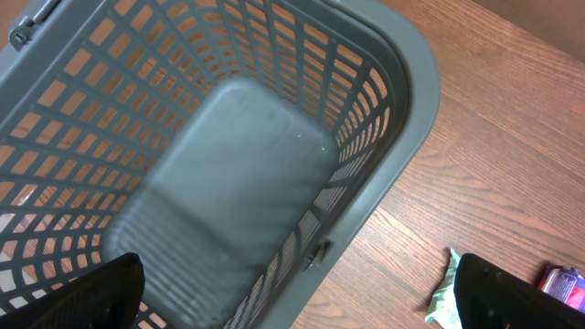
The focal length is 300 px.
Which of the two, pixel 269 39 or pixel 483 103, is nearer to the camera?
pixel 269 39

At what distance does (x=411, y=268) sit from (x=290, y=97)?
314 millimetres

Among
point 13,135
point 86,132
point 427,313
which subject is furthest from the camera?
point 427,313

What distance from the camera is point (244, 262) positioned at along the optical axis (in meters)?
0.441

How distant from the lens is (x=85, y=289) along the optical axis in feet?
0.232

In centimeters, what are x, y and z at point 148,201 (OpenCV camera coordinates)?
(-22.7, 5.6, 46.3)

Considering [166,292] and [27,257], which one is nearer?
[27,257]

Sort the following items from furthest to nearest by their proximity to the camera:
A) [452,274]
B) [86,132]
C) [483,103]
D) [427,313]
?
[483,103] > [427,313] > [86,132] > [452,274]

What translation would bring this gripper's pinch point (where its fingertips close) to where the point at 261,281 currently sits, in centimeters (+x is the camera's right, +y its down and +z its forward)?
(-4.4, 12.7, 31.9)

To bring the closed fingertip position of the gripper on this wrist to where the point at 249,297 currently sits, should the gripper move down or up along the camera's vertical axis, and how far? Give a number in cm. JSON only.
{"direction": "down", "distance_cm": 15.2}

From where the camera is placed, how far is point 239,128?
0.470 meters

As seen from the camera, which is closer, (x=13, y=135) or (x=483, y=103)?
(x=13, y=135)

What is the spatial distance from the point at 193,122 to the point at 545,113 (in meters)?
0.553

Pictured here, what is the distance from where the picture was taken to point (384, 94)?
0.274m

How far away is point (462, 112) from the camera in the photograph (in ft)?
1.542

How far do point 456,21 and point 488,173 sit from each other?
10.13 inches

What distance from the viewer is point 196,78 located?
41.6 centimetres

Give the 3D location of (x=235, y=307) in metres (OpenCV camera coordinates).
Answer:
(-0.086, 0.207, 0.432)

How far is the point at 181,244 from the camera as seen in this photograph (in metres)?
0.451

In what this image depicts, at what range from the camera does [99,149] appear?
36.4 centimetres

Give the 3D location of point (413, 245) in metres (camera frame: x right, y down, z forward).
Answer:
(0.181, 0.121, 0.448)

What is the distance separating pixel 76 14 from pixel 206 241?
322mm

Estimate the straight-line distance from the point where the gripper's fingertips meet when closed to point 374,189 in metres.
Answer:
0.112

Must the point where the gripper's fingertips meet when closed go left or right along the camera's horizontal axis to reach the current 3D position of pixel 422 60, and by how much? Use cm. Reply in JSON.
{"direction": "right", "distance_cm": 8.9}

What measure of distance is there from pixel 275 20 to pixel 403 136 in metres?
0.173

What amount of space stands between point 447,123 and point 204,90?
0.384m

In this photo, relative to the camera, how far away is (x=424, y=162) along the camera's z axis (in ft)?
1.522
